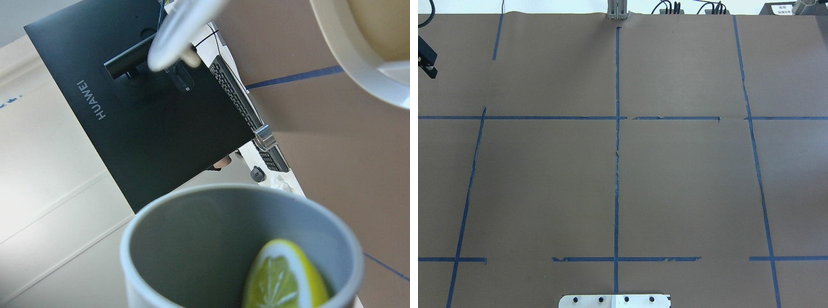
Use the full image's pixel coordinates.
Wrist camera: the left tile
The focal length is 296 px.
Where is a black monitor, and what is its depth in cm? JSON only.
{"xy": [147, 122], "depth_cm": 65.8}
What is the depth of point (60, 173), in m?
2.349
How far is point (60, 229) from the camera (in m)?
2.400
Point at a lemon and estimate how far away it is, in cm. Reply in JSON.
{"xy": [282, 279], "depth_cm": 13.5}
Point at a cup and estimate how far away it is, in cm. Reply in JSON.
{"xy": [192, 257], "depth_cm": 14.1}
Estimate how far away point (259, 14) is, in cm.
45.0
